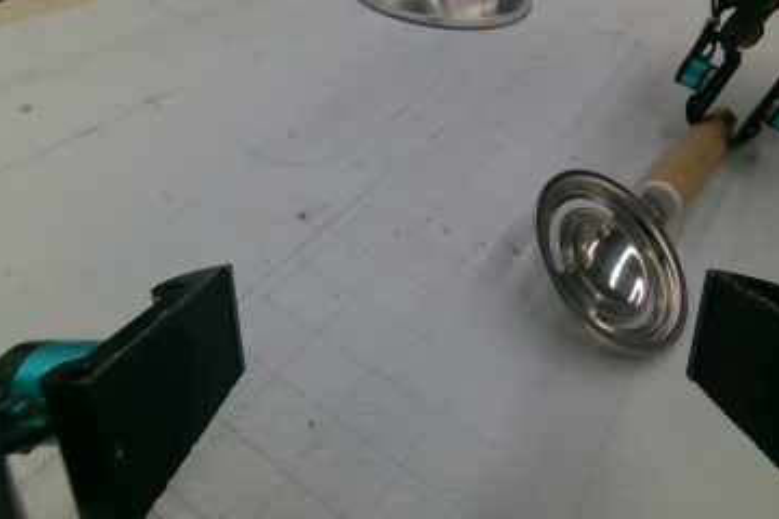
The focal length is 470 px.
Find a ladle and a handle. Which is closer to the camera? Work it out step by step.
Ladle: pixel (613, 267), depth ≈ 18.6 cm
Handle: pixel (676, 176), depth ≈ 21.5 cm
Compare the depths: 18.6 < 21.5
Answer: ladle
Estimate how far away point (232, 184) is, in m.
0.202
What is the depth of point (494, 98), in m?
0.275
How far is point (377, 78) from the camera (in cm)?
27.6
